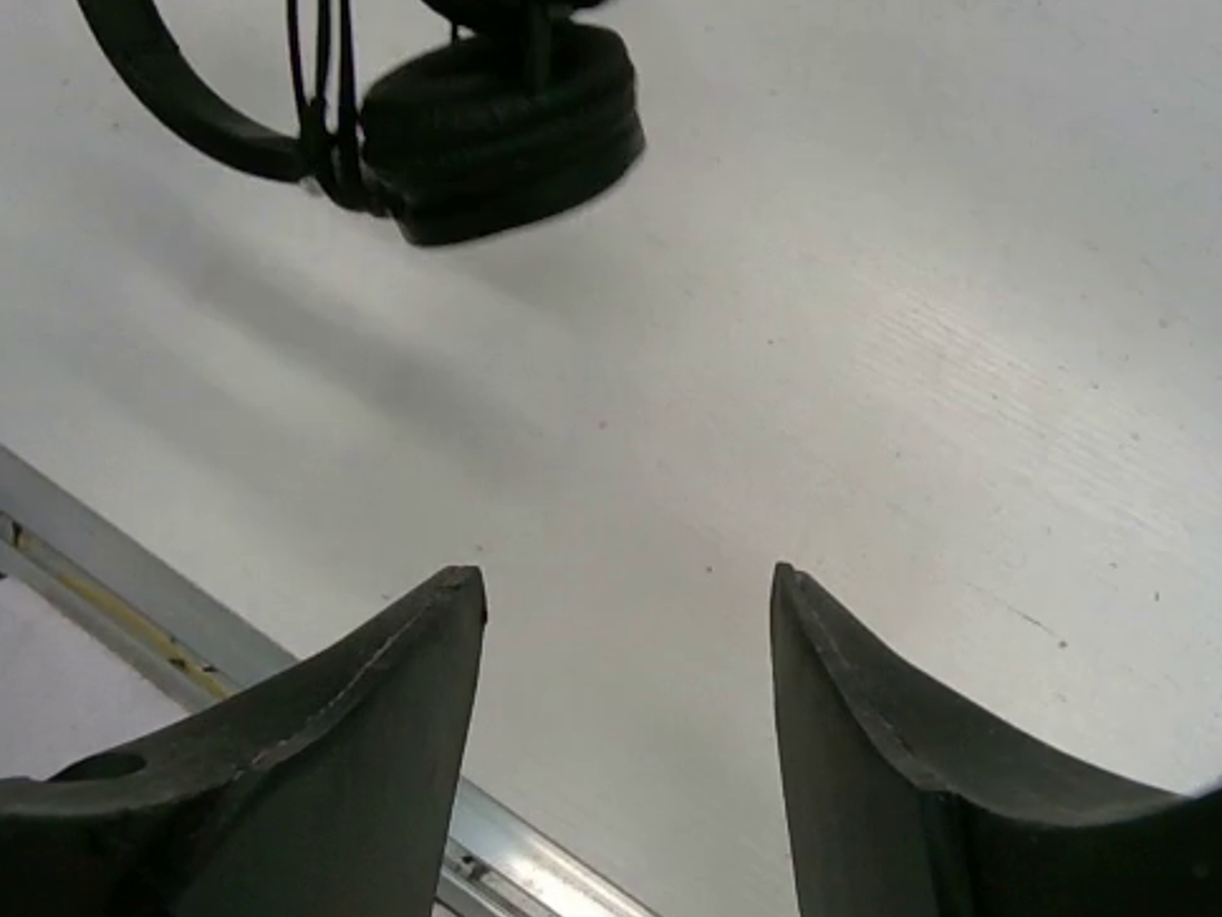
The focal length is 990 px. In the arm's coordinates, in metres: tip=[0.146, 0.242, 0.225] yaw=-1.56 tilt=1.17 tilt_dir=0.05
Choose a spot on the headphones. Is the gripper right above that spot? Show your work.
Headphones: at (508, 127)
Where the gripper would land: (689, 699)
Error right in the image ≈ -0.033 m
Error up in the image ≈ 0.111 m
Image right, in the arm's axes = (cos(yaw), sin(yaw)) = (cos(-1.56), sin(-1.56)) = (0.011, -1.000)
Image up, in the arm's axes = (-sin(yaw), cos(yaw)) = (1.000, 0.011)
Move = error right * image right + error up * image up = -0.033 * (0.011, -1.000) + 0.111 * (1.000, 0.011) = (0.111, 0.034) m
Target = tip + move = (0.146, 0.242) + (0.111, 0.034) = (0.257, 0.276) m
Distance to move = sqrt(0.111^2 + 0.034^2) = 0.116 m
Lined up (within 0.02 m)? 0.116 >= 0.02, so no
